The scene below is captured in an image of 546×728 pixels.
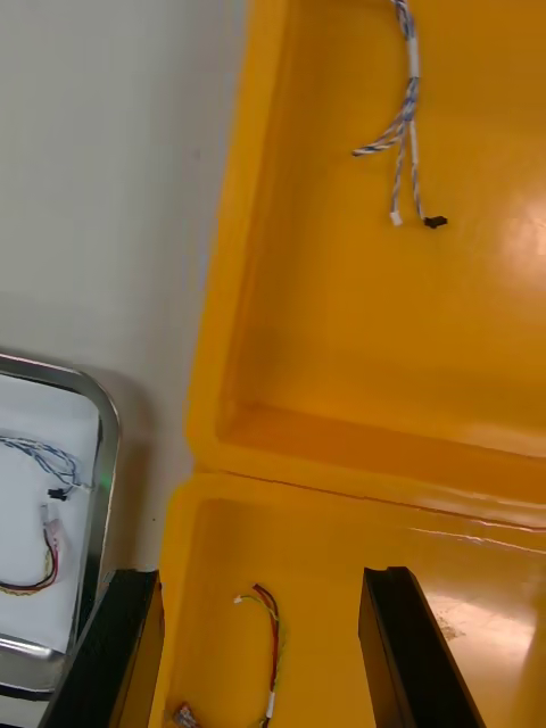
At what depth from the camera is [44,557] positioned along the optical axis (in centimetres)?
33.2

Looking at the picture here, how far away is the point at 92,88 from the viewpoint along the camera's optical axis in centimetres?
26.6

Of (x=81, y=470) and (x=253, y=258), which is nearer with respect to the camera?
(x=253, y=258)

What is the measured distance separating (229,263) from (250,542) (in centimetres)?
20.7

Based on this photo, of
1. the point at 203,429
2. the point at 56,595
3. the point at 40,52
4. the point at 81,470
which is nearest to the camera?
the point at 203,429

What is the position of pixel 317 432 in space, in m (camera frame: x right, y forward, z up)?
(0.034, 0.282, -0.043)

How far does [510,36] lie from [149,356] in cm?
28.6

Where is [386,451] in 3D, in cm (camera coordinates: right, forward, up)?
(7.5, 27.3, -5.3)

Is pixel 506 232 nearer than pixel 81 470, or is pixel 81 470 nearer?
pixel 506 232

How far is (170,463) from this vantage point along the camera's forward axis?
0.317 metres

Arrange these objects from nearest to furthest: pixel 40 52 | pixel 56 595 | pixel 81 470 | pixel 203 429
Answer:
pixel 203 429 → pixel 40 52 → pixel 81 470 → pixel 56 595

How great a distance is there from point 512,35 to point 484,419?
0.750 ft

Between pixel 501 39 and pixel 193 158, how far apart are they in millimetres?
188

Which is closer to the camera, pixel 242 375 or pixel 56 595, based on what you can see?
pixel 242 375

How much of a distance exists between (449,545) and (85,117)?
0.374 meters

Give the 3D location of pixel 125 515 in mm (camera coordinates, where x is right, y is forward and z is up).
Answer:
(-101, 328, -111)

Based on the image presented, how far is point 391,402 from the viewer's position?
300 millimetres

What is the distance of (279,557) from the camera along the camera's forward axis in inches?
12.89

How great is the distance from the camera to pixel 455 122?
262 millimetres

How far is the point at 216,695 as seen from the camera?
0.356m

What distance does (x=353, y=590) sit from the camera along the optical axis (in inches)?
13.05

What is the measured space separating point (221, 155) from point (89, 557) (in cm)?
28.9

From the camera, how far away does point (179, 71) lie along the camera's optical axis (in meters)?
0.263
